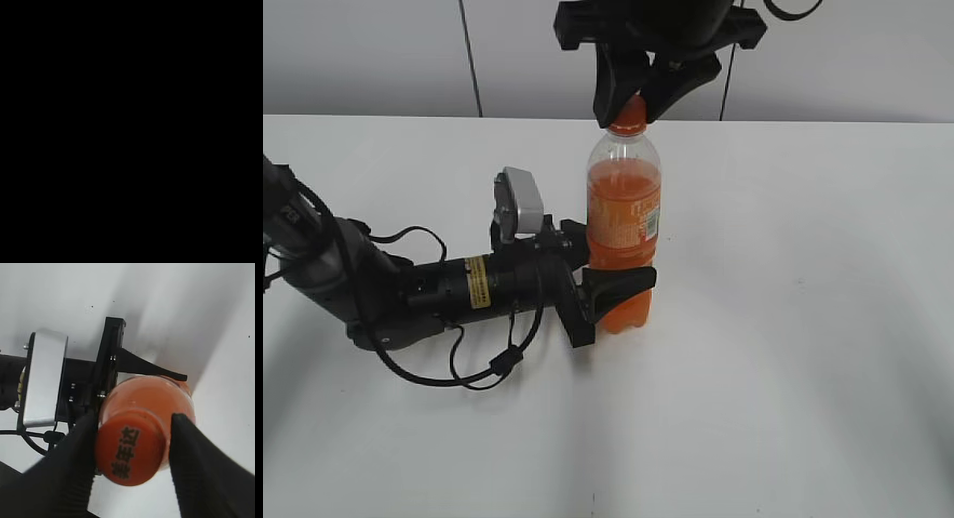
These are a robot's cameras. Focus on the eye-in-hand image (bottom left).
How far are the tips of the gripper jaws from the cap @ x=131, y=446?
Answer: 1.5 cm
